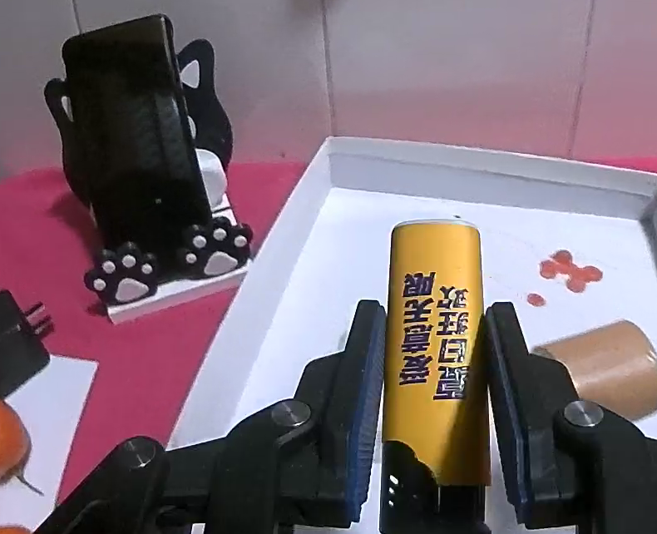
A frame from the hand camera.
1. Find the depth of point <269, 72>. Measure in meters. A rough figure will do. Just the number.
0.36
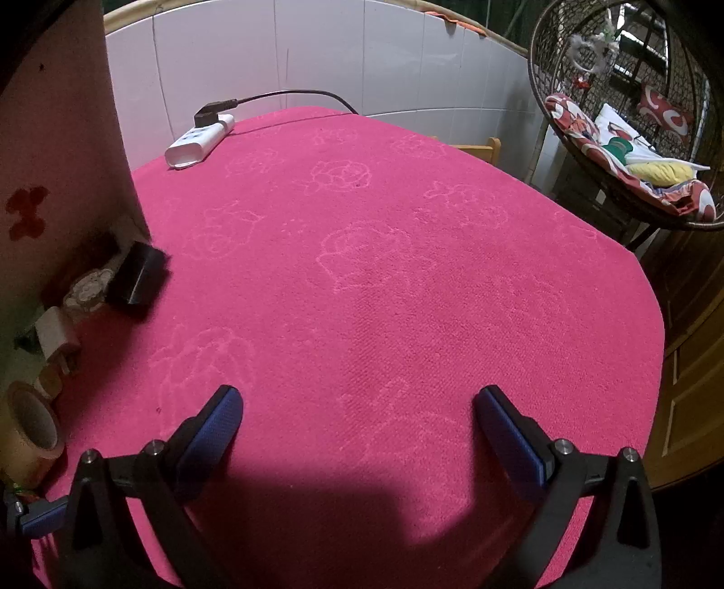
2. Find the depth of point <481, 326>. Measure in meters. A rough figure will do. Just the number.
0.13
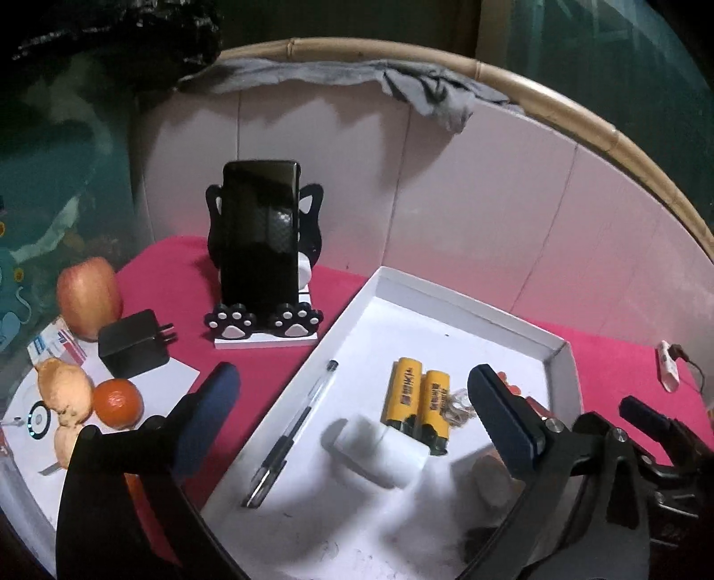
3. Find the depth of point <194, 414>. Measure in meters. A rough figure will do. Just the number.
0.07
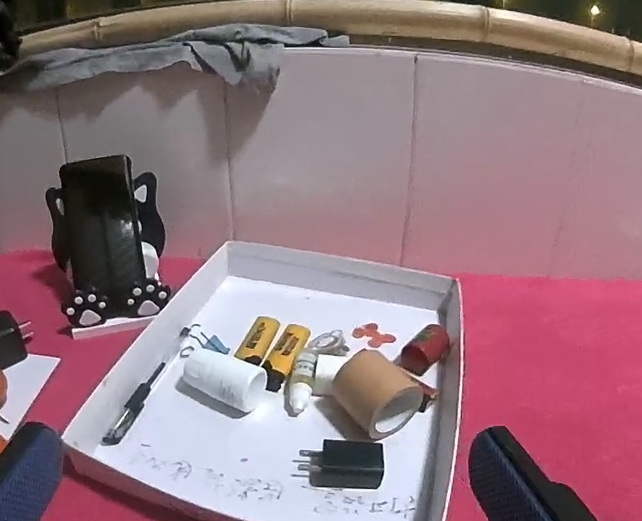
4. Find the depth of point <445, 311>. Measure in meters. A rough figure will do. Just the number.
0.50
